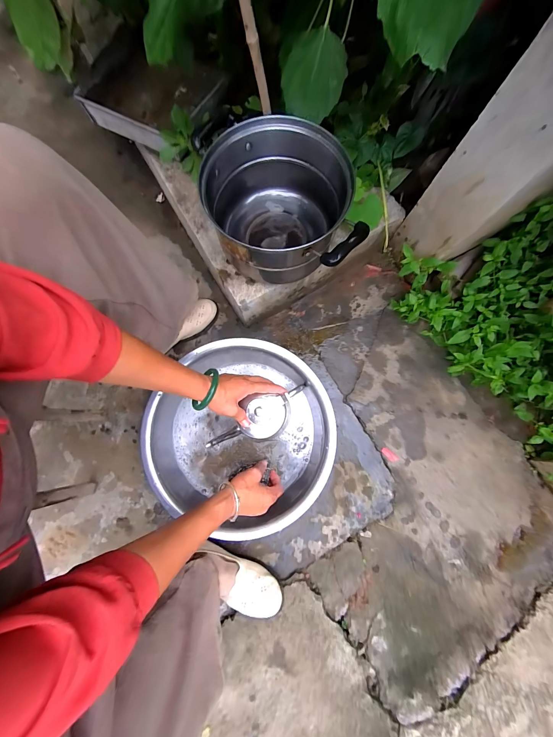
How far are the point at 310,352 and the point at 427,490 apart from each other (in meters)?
0.418

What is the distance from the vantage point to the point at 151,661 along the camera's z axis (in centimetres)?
33.9

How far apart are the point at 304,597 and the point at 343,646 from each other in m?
0.112

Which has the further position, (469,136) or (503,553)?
(503,553)

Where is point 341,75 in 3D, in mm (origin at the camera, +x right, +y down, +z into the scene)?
(117, -522, 485)

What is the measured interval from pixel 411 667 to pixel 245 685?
336mm

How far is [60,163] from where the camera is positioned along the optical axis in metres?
0.287

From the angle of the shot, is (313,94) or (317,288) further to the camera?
(317,288)

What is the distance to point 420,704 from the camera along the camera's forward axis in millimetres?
527

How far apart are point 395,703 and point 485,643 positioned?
0.707 ft

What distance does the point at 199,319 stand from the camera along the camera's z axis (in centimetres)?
65.2

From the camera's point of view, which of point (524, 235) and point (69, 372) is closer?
point (69, 372)

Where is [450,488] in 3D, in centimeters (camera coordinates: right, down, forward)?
(39.9, 27.6, 62.4)

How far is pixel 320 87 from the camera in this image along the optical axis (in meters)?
0.500

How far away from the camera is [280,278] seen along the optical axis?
0.526 m

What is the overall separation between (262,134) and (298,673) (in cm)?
103.9

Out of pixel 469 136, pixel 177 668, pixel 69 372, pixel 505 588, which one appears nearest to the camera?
pixel 69 372

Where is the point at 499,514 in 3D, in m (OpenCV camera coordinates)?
(0.497, 0.326, 0.607)

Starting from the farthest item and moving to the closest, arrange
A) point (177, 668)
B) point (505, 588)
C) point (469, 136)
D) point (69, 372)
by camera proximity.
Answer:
1. point (505, 588)
2. point (469, 136)
3. point (177, 668)
4. point (69, 372)

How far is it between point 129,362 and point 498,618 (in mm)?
860

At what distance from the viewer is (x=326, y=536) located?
2.001ft

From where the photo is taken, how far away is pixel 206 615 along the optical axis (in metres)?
0.448

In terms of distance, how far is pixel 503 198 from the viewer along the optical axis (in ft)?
1.435
